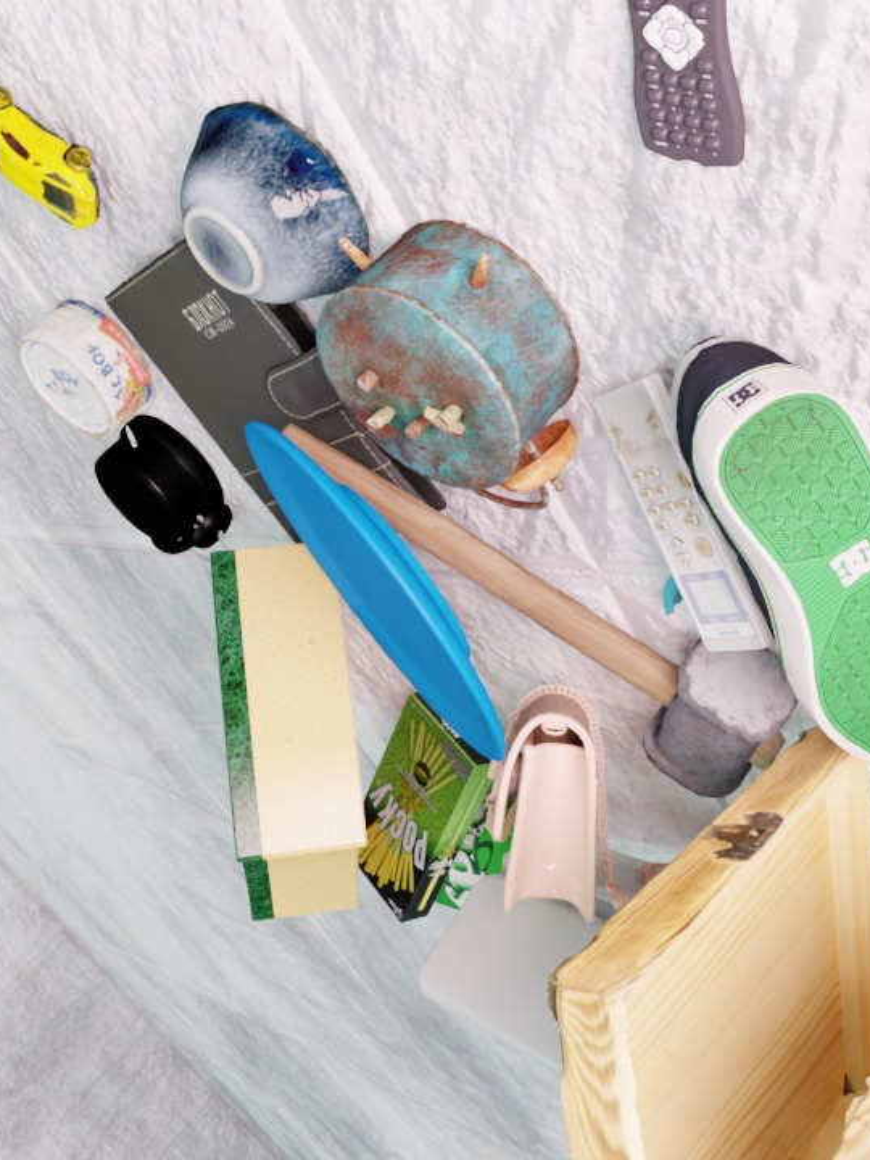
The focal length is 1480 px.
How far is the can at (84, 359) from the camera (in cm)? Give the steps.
Edges: (41, 318), (132, 417)
True span parallel to the image plane ≈ 9.0 cm
Apparent span = √((132 − 41)² + (417 − 318)²) = 134 px
Distance = focal length × true span / apparent span = 1480 × 9.0 / 134 = 99.4 cm
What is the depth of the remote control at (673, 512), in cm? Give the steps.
Edges: (624, 385), (747, 652)
True span parallel to the image plane ≈ 13.7 cm
Apparent span = √((747 − 624)² + (652 − 385)²) = 294 px
Distance = focal length × true span / apparent span = 1480 × 13.7 / 294 = 69.0 cm
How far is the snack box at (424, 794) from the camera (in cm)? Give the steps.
Edges: (416, 694), (401, 920)
True span parallel to the image plane ≈ 16.2 cm
Apparent span = √((416 − 401)² + (920 − 694)²) = 226 px
Distance = focal length × true span / apparent span = 1480 × 16.2 / 226 = 106.1 cm
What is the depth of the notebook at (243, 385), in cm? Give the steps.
Edges: (108, 297), (444, 505)
True span parallel to the image plane ≈ 23.7 cm
Apparent span = √((444 − 108)² + (505 − 297)²) = 395 px
Distance = focal length × true span / apparent span = 1480 × 23.7 / 395 = 88.8 cm
